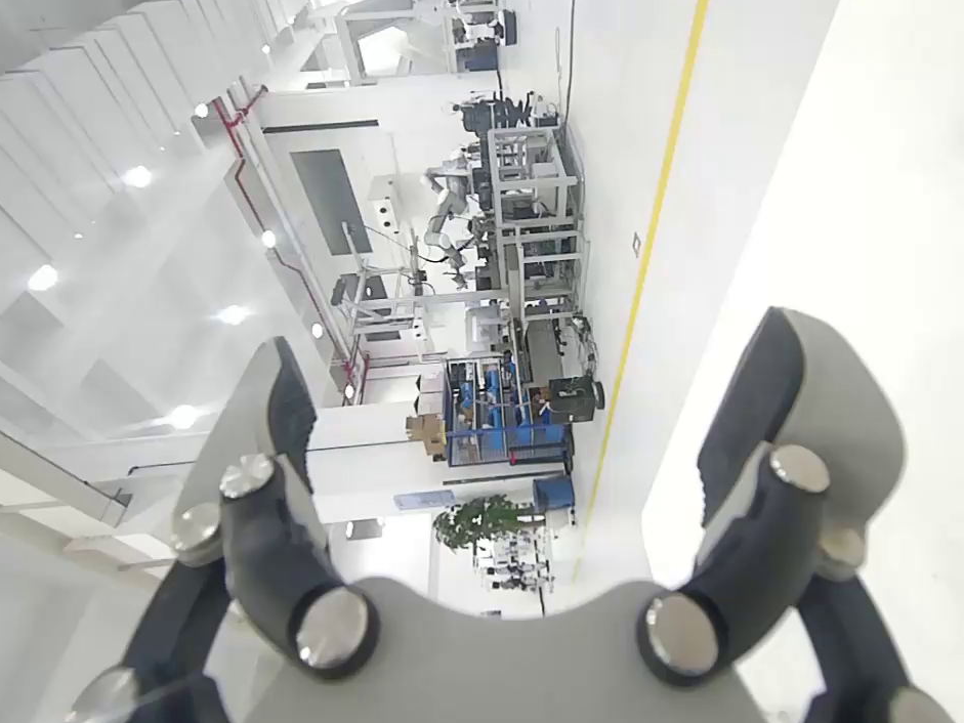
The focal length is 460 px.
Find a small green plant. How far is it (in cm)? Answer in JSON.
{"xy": [479, 517], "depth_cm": 561.1}
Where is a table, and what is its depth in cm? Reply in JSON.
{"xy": [946, 209], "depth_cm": 21.7}
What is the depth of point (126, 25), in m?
3.69
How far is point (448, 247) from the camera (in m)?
4.04
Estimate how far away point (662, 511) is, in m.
0.72
